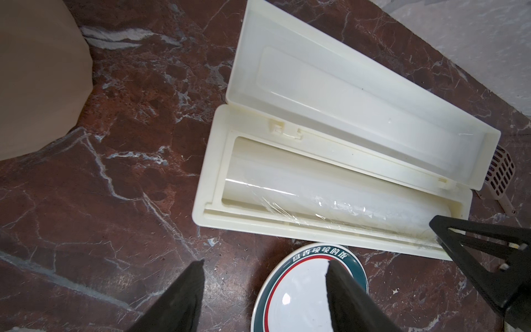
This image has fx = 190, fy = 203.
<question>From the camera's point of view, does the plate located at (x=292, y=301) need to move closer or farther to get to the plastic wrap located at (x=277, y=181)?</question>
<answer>closer</answer>
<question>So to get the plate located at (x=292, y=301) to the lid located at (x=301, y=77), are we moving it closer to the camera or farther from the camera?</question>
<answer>closer</answer>
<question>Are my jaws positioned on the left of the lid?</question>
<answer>Yes</answer>
